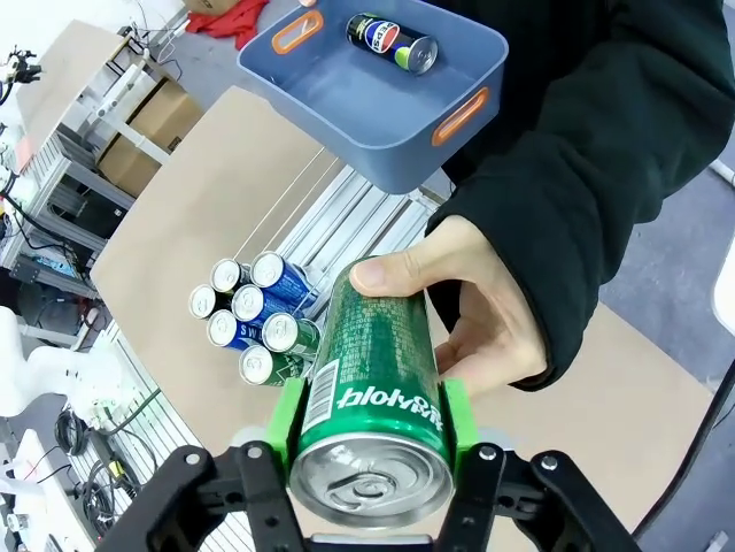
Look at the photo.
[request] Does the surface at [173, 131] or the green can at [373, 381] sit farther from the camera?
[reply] The surface at [173, 131]
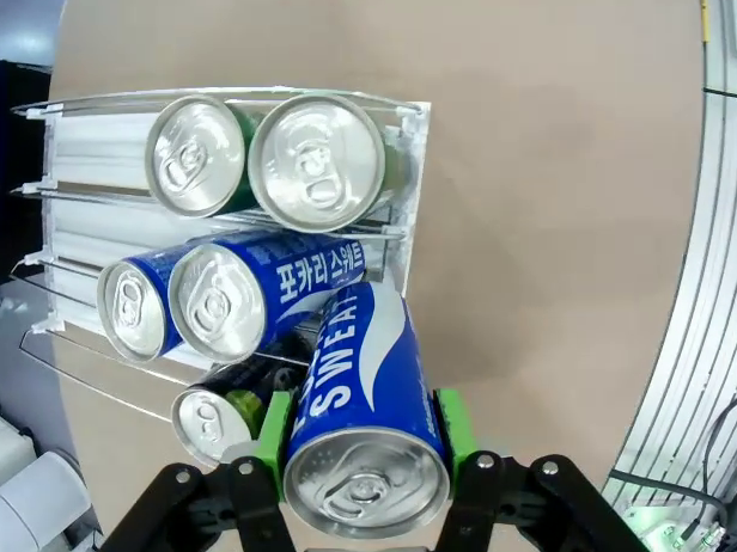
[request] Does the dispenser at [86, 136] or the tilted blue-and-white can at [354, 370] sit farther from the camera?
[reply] The dispenser
